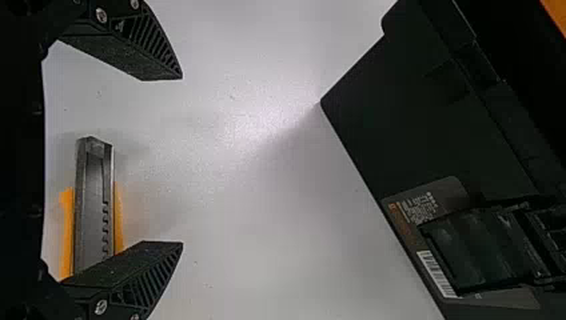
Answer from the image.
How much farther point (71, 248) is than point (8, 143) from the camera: 7 centimeters.
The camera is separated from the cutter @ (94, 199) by 17 centimeters.
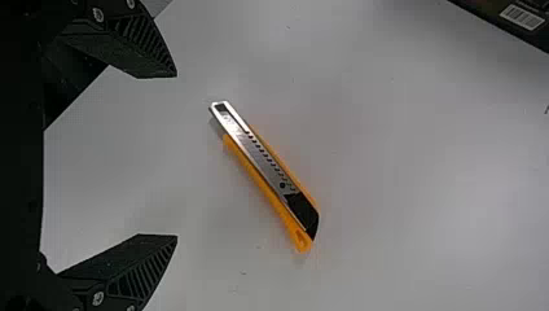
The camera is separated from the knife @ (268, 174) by 25 centimeters.
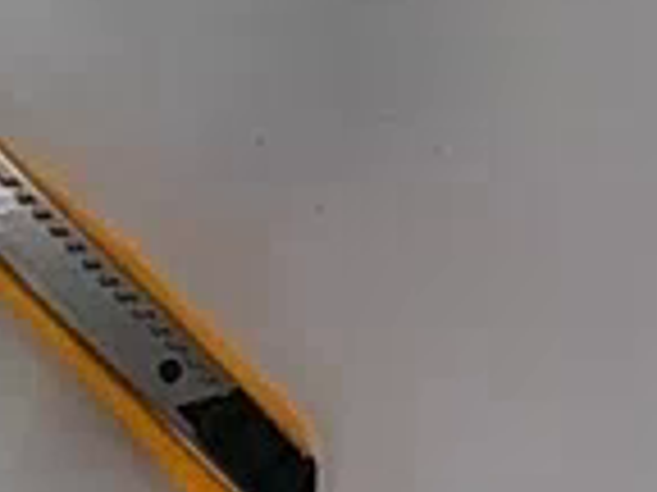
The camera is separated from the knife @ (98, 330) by 23 centimeters.
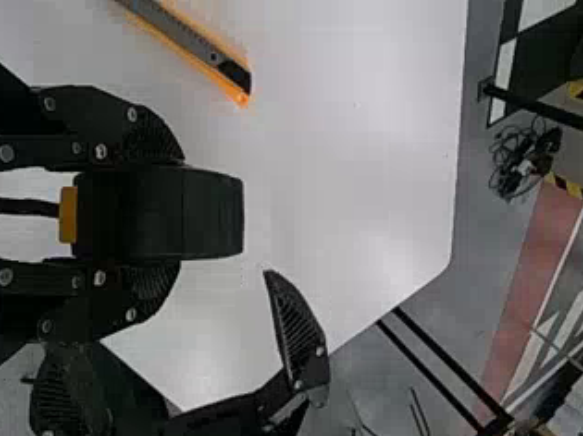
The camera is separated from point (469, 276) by 295 centimeters.
